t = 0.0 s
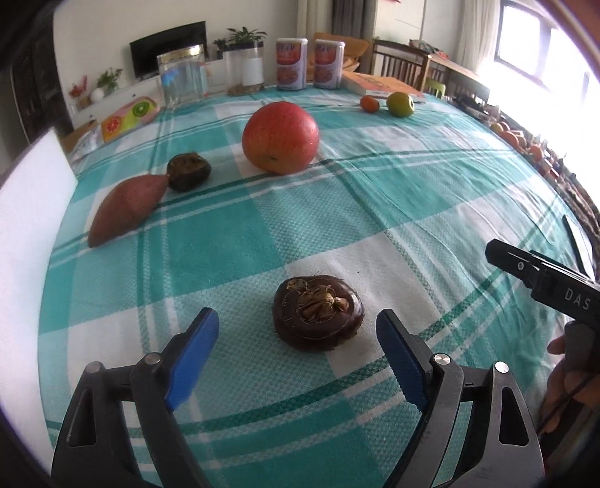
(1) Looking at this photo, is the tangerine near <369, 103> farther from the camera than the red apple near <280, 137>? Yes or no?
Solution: yes
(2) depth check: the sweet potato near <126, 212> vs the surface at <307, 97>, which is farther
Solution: surface at <307, 97>
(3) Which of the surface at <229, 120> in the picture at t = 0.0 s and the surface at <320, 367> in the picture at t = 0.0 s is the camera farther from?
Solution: surface at <229, 120> in the picture at t = 0.0 s
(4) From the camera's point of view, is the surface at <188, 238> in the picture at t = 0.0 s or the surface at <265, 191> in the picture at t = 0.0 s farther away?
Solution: surface at <265, 191> in the picture at t = 0.0 s
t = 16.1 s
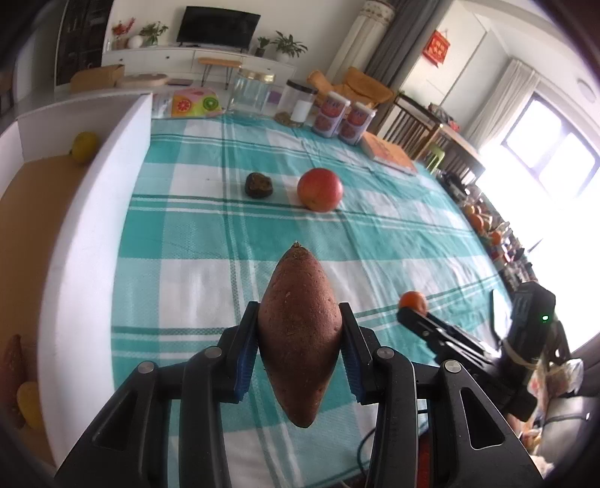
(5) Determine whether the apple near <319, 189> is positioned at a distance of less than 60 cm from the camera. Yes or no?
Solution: yes
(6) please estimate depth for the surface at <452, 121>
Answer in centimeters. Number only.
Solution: 206.0
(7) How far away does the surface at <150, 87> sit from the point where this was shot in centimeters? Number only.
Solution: 151.2
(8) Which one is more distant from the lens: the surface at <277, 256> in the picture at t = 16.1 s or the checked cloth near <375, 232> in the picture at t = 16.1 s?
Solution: checked cloth near <375, 232> in the picture at t = 16.1 s
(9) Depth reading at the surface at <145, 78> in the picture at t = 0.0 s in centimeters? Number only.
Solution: 158.4
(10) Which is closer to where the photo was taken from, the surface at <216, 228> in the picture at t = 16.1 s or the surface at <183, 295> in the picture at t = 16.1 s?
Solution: surface at <183, 295> in the picture at t = 16.1 s
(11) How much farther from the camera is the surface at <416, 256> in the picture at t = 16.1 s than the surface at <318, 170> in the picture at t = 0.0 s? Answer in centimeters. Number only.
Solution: 18.2
